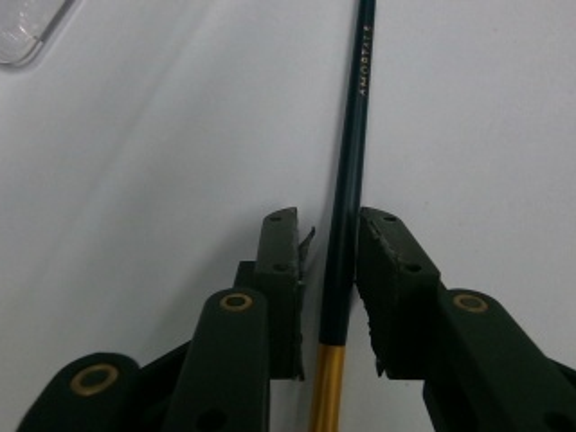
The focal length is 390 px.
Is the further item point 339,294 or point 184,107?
point 184,107

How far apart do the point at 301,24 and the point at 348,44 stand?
0.053ft

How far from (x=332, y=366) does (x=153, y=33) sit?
11.1 cm

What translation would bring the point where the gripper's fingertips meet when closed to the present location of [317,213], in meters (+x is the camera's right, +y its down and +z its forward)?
(-0.003, -0.008, 0.004)

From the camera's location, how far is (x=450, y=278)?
116 millimetres

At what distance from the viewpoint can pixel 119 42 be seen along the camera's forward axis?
0.121 m

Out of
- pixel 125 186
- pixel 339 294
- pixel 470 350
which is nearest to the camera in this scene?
pixel 470 350

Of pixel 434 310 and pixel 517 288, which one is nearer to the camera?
pixel 434 310

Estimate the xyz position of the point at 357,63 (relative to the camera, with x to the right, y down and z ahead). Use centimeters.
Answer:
(2.2, -4.7, 12.1)

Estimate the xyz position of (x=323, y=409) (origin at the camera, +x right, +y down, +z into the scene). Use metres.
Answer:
(0.008, 0.045, 0.091)

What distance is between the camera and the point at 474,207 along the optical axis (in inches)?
4.70

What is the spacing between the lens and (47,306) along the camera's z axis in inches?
4.34

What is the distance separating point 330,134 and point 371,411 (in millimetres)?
82

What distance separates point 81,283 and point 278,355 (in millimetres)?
69

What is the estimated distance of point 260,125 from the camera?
0.120m

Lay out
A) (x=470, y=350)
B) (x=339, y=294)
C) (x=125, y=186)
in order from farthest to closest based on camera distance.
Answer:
(x=125, y=186)
(x=339, y=294)
(x=470, y=350)

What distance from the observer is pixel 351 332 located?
10.9 cm

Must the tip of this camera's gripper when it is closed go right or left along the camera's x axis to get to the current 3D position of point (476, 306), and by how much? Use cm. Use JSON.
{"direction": "right", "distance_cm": 2.1}

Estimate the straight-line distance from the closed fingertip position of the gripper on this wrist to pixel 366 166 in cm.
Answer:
2.7

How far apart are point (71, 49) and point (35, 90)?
0.017 m

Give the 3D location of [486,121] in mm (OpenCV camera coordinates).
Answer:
(64, -30, 123)

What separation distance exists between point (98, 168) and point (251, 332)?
8.1 cm

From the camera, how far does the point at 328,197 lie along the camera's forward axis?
0.118 metres

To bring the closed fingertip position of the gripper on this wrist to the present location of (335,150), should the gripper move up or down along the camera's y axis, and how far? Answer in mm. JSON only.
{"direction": "up", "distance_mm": 28}

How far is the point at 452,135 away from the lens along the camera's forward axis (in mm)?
122

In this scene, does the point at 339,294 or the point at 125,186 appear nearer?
the point at 339,294

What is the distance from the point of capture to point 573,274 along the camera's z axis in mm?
118
